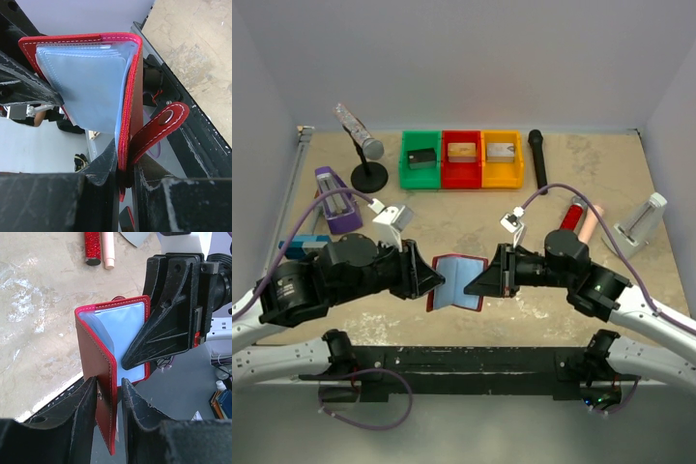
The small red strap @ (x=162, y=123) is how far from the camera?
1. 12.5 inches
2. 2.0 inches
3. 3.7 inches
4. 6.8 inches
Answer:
3
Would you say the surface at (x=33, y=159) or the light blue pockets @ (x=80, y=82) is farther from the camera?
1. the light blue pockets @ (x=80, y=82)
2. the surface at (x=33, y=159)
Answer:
2
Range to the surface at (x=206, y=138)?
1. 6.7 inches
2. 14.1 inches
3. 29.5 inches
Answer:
2
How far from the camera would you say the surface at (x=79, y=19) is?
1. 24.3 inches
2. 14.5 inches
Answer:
1
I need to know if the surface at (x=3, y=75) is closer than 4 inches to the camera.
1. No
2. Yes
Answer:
1
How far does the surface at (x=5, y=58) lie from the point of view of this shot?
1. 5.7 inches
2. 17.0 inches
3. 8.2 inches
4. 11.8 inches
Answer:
1
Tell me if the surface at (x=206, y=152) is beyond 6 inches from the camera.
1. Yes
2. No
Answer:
1
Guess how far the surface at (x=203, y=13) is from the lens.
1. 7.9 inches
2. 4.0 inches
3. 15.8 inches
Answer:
3
